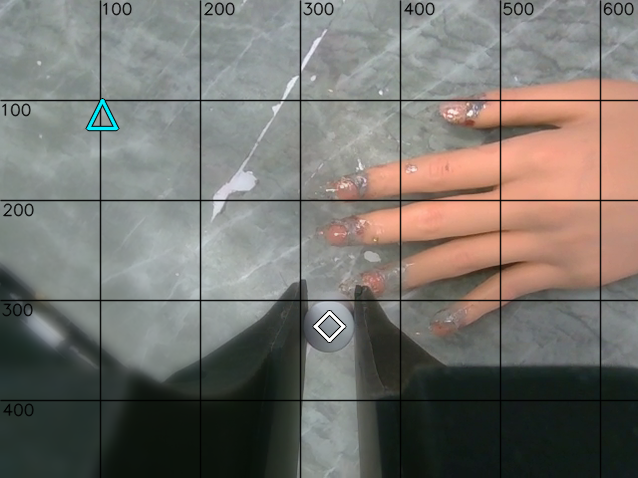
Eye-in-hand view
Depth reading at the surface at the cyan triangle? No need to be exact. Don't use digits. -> twenty-six centimetres
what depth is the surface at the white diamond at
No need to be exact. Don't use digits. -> fourteen centimetres
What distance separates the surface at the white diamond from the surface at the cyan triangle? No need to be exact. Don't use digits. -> twenty centimetres
